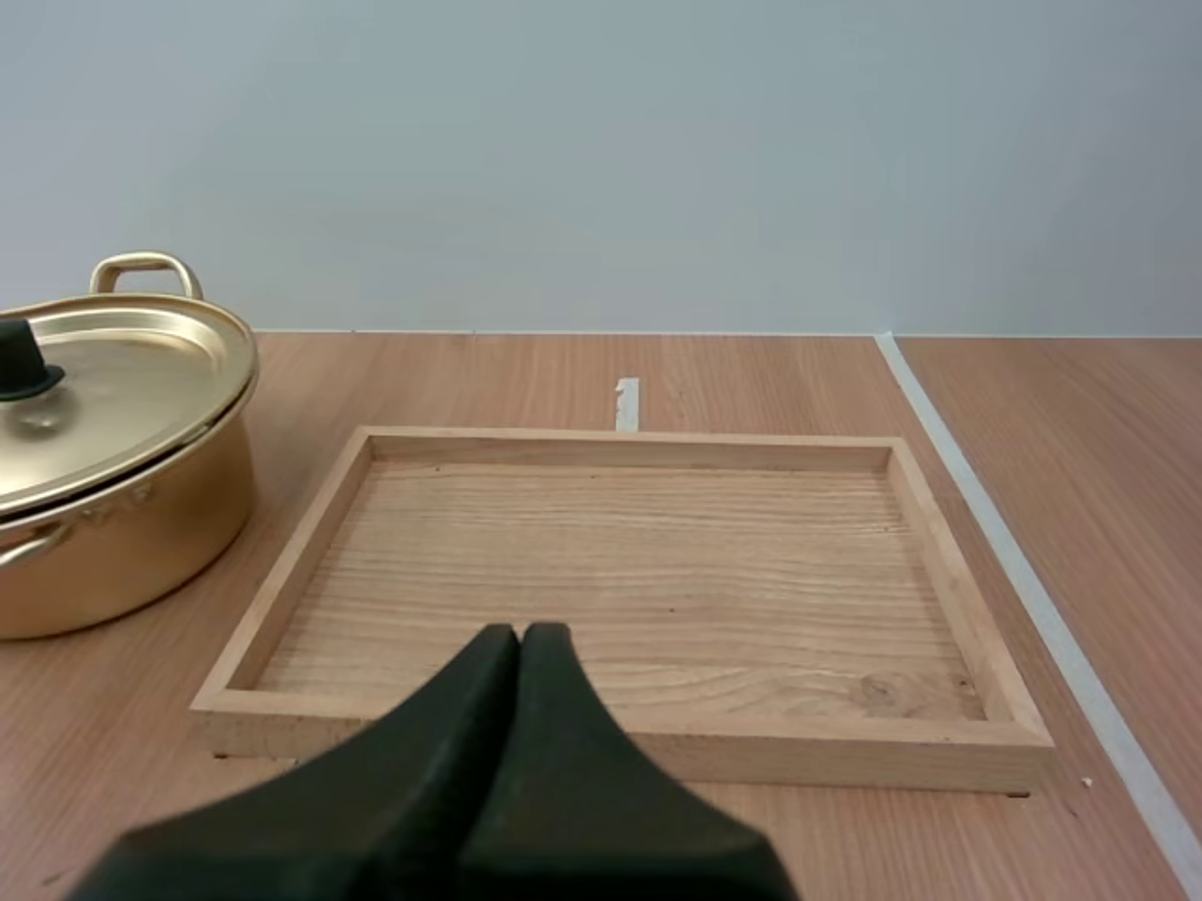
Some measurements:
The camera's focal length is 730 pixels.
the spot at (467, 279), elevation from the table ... 38 millimetres
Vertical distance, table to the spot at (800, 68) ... 158 millimetres
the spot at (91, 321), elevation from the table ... 73 millimetres
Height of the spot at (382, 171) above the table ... 105 millimetres
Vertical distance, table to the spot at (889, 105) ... 139 millimetres
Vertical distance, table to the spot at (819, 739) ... 22 millimetres
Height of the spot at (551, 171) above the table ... 104 millimetres
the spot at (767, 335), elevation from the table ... 0 millimetres
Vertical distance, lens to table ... 218 millimetres
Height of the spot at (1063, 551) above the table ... 0 millimetres
